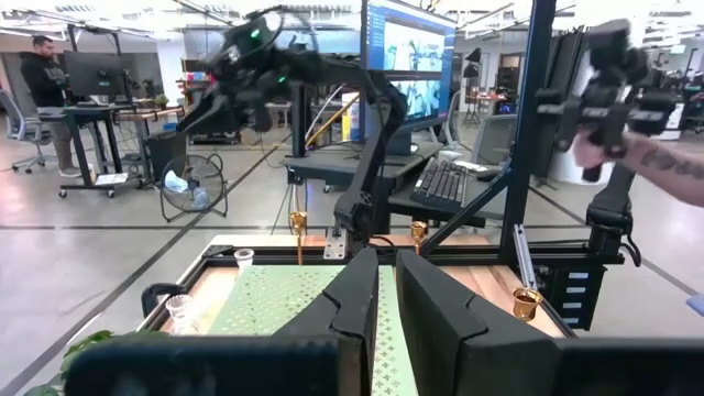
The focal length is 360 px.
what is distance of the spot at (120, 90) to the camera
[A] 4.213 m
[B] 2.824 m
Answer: [B]
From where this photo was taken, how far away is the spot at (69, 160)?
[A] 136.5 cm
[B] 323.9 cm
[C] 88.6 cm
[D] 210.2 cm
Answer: [B]
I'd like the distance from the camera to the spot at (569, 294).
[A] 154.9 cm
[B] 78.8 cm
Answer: [B]
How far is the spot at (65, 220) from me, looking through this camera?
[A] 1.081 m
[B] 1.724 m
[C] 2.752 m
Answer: [C]
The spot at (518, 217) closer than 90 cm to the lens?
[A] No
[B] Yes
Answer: [B]
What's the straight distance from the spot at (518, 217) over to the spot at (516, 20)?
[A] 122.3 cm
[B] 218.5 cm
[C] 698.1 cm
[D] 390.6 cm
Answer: [D]
